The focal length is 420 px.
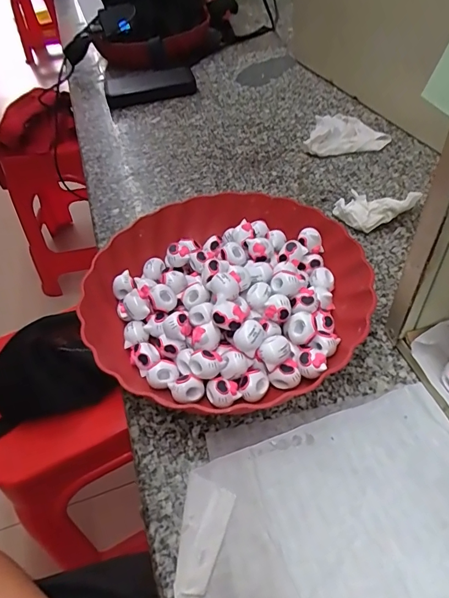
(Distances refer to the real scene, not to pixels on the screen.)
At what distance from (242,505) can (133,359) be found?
0.14 meters

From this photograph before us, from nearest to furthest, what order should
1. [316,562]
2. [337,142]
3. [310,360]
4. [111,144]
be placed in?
[316,562]
[310,360]
[337,142]
[111,144]

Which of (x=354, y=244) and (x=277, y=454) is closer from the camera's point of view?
(x=277, y=454)

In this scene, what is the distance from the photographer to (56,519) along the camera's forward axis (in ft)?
2.11

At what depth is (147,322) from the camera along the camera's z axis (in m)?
0.38

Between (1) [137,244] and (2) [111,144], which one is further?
(2) [111,144]

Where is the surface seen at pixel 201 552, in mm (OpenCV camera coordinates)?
(-15, 158, 263)

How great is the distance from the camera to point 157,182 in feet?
1.92

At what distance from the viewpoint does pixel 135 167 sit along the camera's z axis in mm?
620

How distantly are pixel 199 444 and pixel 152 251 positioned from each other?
202 mm

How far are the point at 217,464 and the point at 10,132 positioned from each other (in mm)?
1468

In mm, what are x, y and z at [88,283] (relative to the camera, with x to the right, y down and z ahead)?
(-123, -14, 382)

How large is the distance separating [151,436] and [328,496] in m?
0.14

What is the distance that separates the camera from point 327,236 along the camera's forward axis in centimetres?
40.7

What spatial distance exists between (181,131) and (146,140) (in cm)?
5.9

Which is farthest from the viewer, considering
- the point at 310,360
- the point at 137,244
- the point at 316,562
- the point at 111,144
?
the point at 111,144

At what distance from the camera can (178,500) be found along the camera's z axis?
291mm

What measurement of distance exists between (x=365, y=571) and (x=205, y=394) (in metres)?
0.15

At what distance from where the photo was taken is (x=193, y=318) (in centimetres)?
35.9

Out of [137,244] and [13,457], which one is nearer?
[137,244]

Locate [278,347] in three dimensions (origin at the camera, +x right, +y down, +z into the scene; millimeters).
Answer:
(40, 37, 318)

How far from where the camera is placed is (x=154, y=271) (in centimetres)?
42.6

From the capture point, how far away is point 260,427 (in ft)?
1.04
